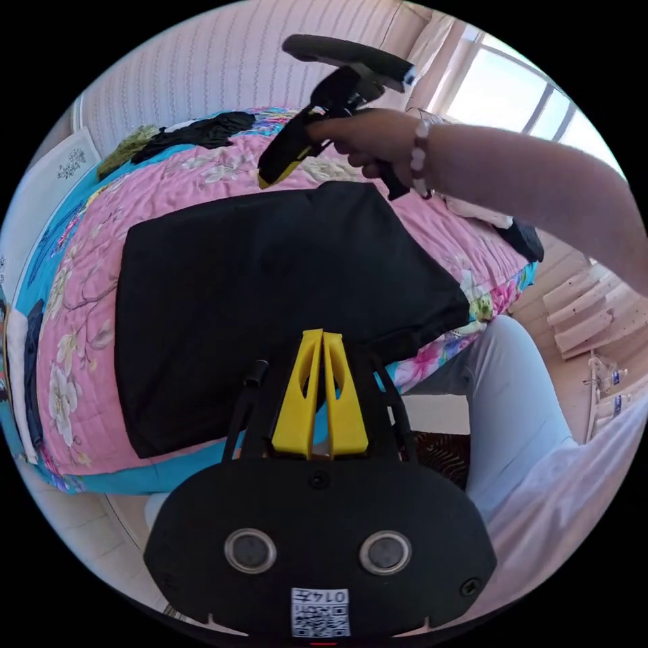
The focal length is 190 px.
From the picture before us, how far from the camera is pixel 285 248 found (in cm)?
25.6

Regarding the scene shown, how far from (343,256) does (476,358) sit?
411 millimetres

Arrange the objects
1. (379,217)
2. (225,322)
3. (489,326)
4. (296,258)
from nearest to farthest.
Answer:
(225,322) < (296,258) < (379,217) < (489,326)

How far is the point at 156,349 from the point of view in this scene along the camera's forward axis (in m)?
0.176

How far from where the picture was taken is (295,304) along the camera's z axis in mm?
232

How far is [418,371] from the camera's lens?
0.305 metres

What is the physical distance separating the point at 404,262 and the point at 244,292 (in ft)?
0.857

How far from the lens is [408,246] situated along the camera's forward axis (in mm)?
309

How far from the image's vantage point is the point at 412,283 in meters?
0.290

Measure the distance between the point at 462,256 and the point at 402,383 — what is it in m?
0.336

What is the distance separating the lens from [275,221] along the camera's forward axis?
0.271m

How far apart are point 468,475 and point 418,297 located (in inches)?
13.89

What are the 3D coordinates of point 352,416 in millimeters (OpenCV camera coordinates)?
(11, 34, 70)

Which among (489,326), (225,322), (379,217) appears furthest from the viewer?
(489,326)

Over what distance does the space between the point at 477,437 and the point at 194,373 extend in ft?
1.595

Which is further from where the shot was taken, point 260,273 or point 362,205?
point 362,205

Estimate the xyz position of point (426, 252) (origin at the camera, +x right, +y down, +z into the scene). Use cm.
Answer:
(19.2, -14.9, 31.4)

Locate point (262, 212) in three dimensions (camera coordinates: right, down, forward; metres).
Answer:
(-0.105, -0.197, 0.272)

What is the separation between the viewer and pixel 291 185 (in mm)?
379

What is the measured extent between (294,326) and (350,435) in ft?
0.558

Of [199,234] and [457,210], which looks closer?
[199,234]

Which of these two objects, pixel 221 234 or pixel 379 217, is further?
pixel 379 217

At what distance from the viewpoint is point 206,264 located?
223 millimetres
